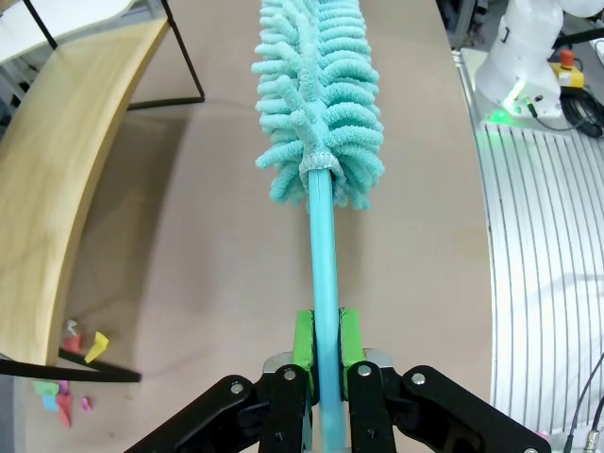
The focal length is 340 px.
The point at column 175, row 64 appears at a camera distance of 53 centimeters.
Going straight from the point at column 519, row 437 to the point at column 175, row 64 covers 65 centimeters.
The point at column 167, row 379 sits 34 centimeters from the camera.
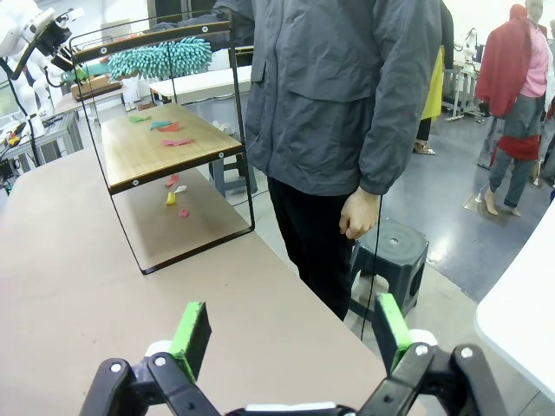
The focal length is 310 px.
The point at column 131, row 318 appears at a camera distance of 39 centimeters.
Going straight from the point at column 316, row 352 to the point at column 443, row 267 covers 148 centimeters.
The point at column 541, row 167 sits 234 centimeters from the camera.
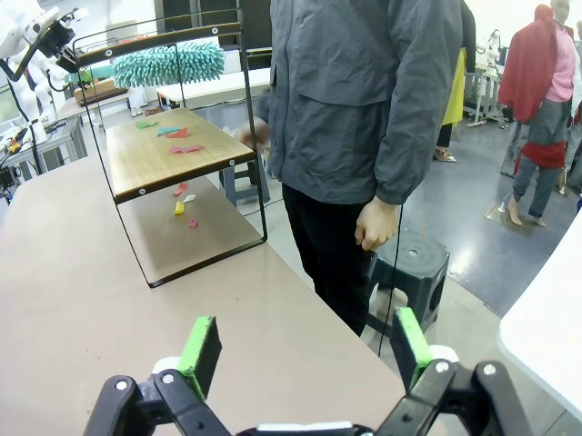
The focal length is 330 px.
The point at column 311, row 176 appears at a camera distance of 69 centimeters.
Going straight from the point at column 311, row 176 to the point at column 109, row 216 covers 45 centimeters.
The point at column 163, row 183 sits 41 centimeters from the camera.
